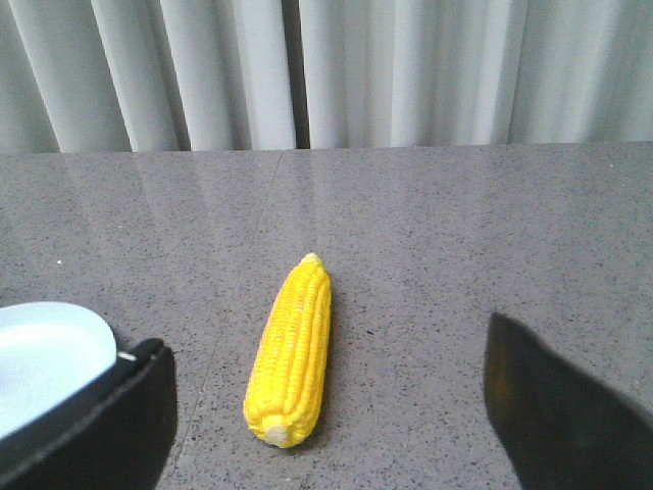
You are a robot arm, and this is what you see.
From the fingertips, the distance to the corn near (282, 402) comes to 0.203 m.
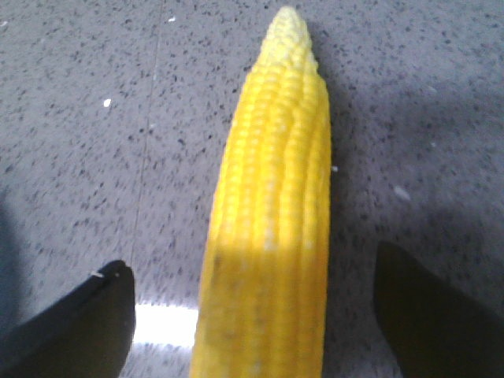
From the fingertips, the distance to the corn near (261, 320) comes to 0.017 m.
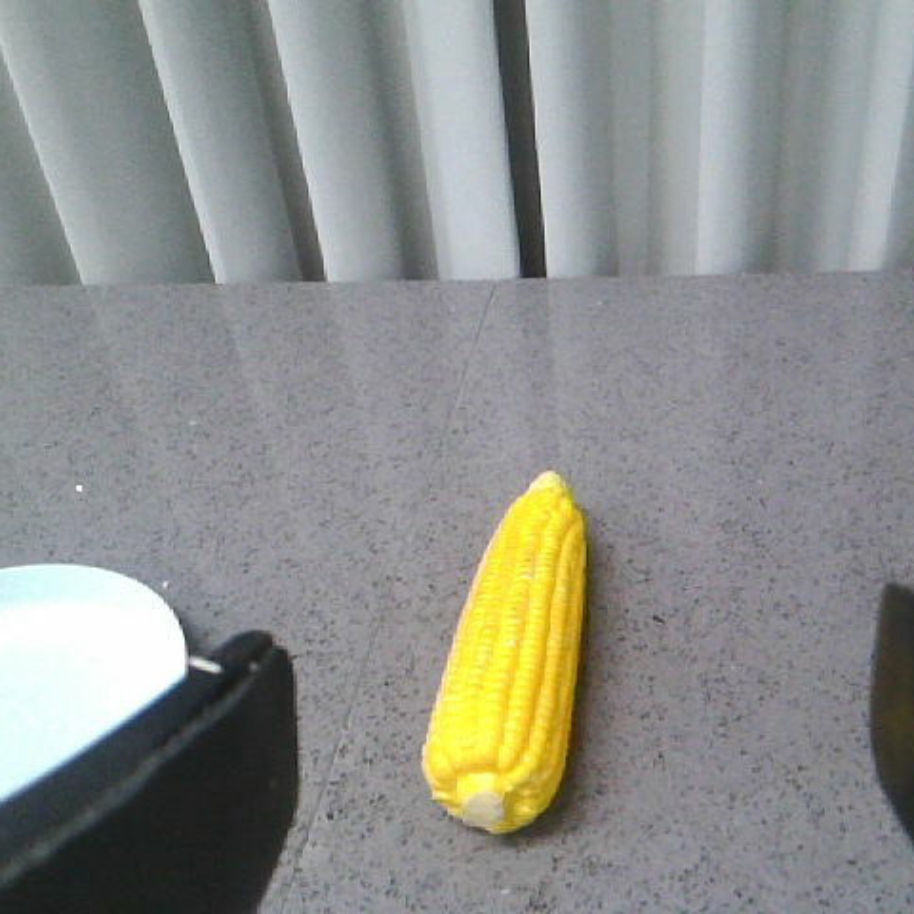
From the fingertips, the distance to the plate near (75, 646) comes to 0.371 m.
